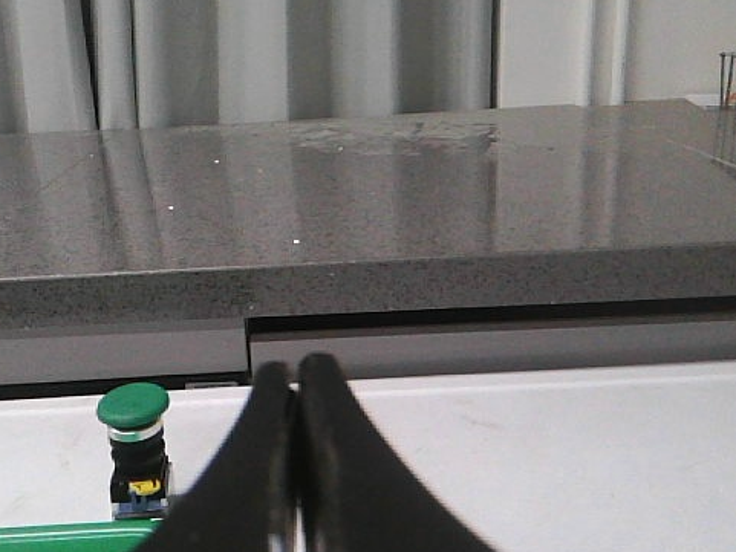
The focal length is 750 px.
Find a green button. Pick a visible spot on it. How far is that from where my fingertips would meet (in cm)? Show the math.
Where the fingertips would meet: pixel (308, 416), depth: about 11.7 cm
Green button: pixel (135, 404), depth: about 40.2 cm
Ahead = object depth - fingertip depth = 40.2 - 11.7 = 28.5 cm
Right of the fingertips: about -8.5 cm
Down from the fingertips: about 7.1 cm
Straight-line distance = sqrt(ahead^2 + right^2 + down^2) = sqrt(28.5^2 + (-8.5)^2 + 7.1^2) = 30.6 cm
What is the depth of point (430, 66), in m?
1.14
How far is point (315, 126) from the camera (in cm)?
108.5
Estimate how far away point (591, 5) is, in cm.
107.2
